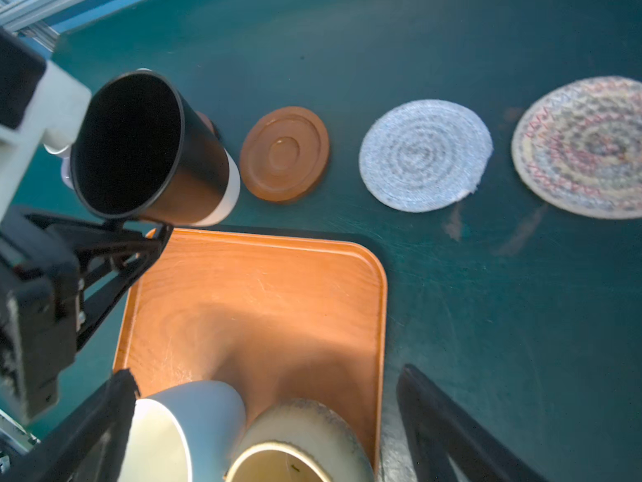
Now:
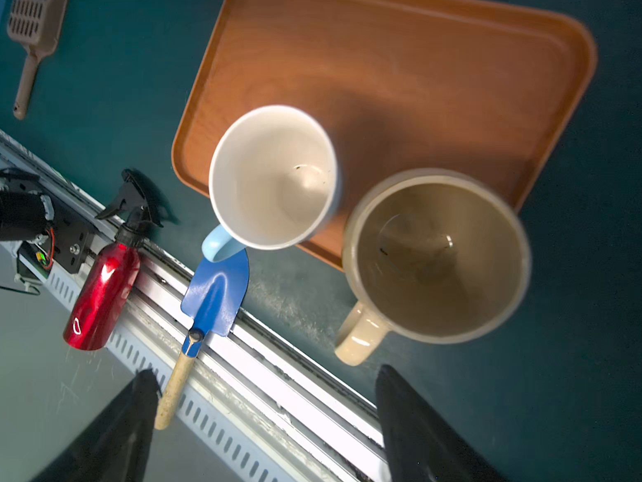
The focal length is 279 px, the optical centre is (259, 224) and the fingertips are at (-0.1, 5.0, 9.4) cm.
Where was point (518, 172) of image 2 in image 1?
[371, 363]
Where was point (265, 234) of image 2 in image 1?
out of view
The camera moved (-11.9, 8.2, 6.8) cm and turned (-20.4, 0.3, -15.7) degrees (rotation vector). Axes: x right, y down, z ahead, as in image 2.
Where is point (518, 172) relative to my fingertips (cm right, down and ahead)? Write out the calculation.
Same point in image 1: (371, 363)
Lens distortion: small
Corrected for the turn = (371, 363) rotated by (20.4, -0.3, 15.7) degrees = (332, 276)
Shift in x = 332 − 518 = -186 px
Pixels from centre = 332 − 259 = 73 px
Depth = (focal length × move right − pixels from centre × move ahead) ÷ shift = (279 × (-11.9) − 73 × 6.8) ÷ (-186) = (-3320.1 − 496.4) ÷ (-186) = -3816.5 ÷ (-186) = 20.5 cm
Right of the camera ≈ 19.1 cm
Down from the camera ≈ -3.6 cm
From the fingertips = (right, down, depth) − fingertips = (19.1, -3.6, 20.5) − (-0.1, 5.0, 9.4) = (19.2, -8.6, 11.1) cm
Is that point where the fingertips would close? no
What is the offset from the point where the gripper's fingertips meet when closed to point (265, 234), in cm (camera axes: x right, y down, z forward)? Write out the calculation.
Same point in image 1: out of view, so can't triangulate
Depth by eye ≈ 19.3 cm
Right of the camera = (x − centre x) × depth ÷ focal length = (265 − 259) × 19.3 ÷ 279 = 0.4 cm
Down from the camera = (y − centre y) × depth ÷ focal length = (234 − 224) × 19.3 ÷ 279 = 0.7 cm
From the fingertips = (right, down, depth) − fingertips = (0.4, 0.7, 19.3) − (-0.1, 5.0, 9.4) = (0.5, -4.3, 9.9) cm
Is that point where the fingertips would close? no
